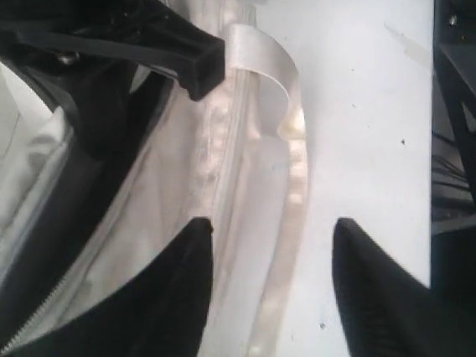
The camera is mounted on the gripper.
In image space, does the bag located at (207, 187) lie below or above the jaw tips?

above

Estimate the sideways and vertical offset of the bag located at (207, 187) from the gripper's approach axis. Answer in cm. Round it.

4 centimetres to the left / 4 centimetres down

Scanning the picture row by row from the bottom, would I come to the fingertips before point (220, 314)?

no

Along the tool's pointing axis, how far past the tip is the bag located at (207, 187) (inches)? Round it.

approx. 5 inches

